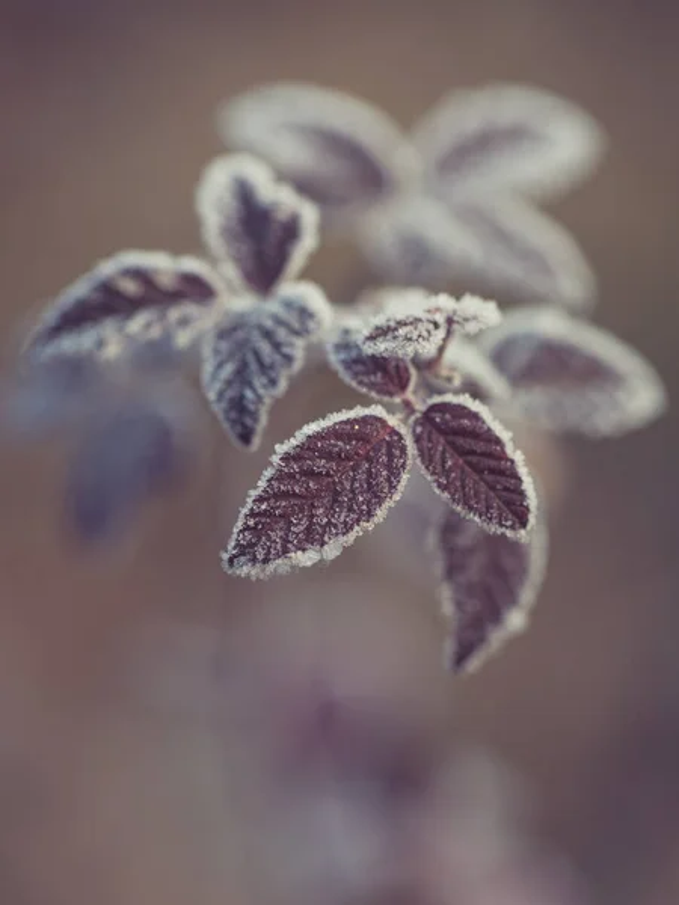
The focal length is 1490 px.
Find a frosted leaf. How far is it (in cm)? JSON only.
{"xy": [130, 305], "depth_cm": 18.1}
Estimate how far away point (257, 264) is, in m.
0.186
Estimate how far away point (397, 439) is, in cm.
16.3
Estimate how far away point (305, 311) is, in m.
0.175
